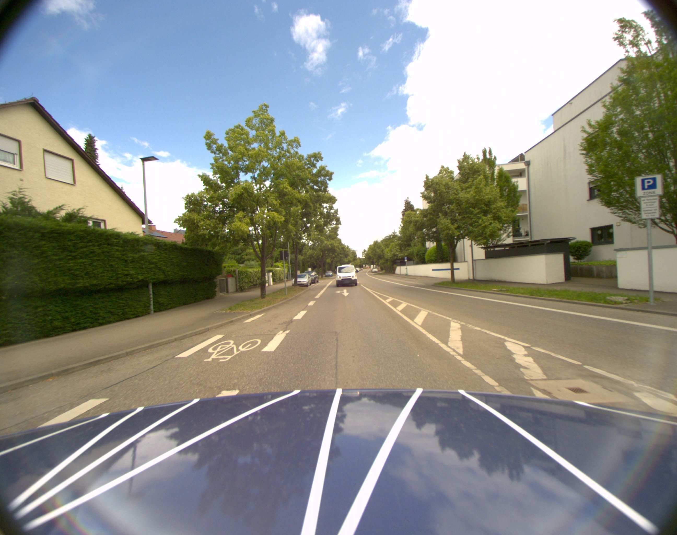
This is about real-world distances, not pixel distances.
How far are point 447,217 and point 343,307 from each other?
396 inches

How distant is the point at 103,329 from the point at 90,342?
1.69m

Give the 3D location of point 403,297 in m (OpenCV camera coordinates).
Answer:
(3.39, 1.47, 12.71)

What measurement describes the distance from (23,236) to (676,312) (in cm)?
1615

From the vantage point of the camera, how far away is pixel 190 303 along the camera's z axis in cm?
1186

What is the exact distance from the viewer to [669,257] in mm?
8155

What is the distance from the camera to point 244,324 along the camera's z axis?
26.1 feet

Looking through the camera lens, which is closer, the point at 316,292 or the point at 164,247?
the point at 164,247

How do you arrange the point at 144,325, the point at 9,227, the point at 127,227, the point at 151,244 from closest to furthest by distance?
the point at 9,227
the point at 144,325
the point at 151,244
the point at 127,227

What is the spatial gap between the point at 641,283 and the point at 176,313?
18.4 m

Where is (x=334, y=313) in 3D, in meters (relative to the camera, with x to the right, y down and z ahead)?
(-0.22, 1.66, 9.18)

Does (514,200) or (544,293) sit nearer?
(544,293)

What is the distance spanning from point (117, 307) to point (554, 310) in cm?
1431

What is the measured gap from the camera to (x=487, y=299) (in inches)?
417

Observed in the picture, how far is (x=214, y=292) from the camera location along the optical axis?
14226 mm

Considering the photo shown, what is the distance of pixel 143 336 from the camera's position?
6566mm

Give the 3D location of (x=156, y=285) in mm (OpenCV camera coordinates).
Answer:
(-7166, 595, 9281)

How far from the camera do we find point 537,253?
13.9 metres

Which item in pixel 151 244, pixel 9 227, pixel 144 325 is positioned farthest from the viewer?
pixel 151 244

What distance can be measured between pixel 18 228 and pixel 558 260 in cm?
2044

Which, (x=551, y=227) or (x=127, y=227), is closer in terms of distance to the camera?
(x=127, y=227)

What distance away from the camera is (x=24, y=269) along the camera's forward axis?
5409 millimetres

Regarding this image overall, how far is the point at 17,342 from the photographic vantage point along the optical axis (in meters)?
5.48
